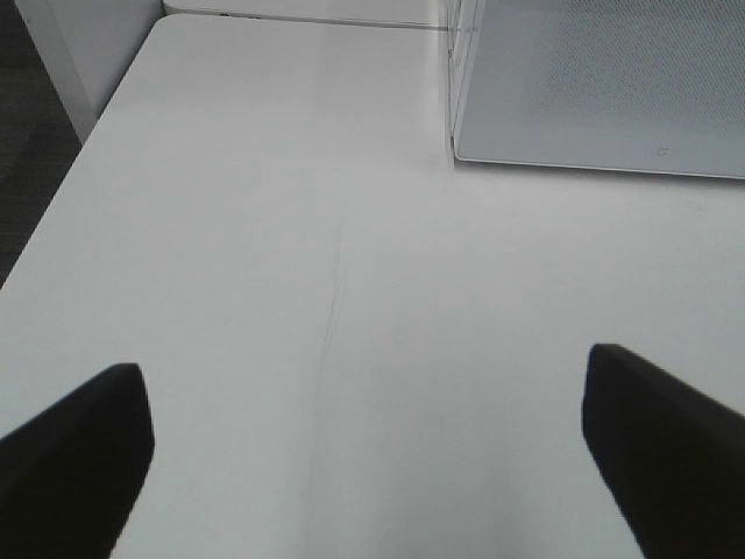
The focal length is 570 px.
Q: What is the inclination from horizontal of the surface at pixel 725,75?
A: ~90°
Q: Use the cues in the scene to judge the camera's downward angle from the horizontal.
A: ~53°
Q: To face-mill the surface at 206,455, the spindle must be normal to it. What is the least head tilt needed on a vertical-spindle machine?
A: ~0°
